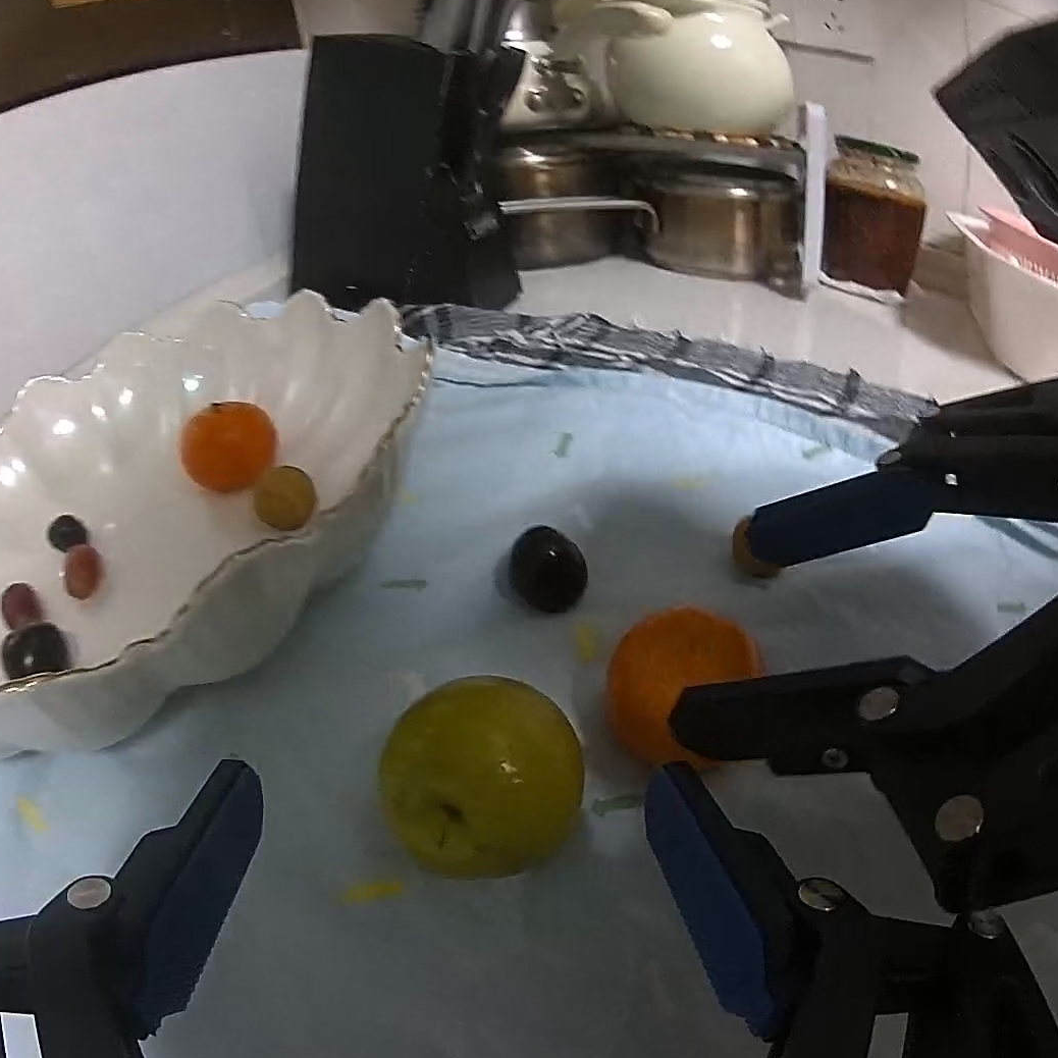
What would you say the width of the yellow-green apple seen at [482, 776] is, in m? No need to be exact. That'd be about 0.05 metres.
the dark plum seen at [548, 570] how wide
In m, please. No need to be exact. The dark plum seen at [548, 570]: about 0.03 metres.
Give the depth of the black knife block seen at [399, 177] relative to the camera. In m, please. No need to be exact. Maybe 0.34 metres.
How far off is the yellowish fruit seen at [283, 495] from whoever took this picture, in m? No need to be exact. It's about 0.24 metres away.
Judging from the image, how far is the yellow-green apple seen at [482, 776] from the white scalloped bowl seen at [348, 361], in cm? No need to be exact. Around 22 centimetres, point to point.
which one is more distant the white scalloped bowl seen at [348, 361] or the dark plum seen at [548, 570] I'd go with the white scalloped bowl.
